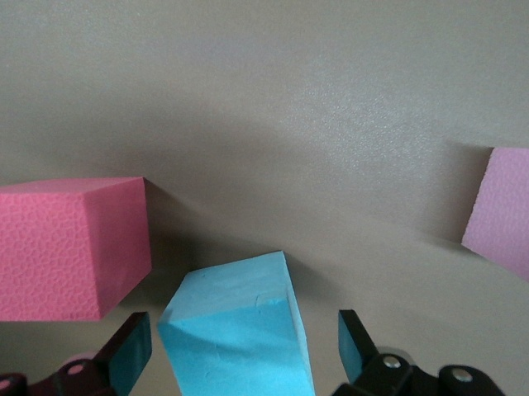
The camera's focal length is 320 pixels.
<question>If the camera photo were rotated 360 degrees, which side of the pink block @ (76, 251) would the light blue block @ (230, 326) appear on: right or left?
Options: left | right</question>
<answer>right</answer>
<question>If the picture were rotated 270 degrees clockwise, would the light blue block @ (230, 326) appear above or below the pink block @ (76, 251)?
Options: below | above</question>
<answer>above</answer>
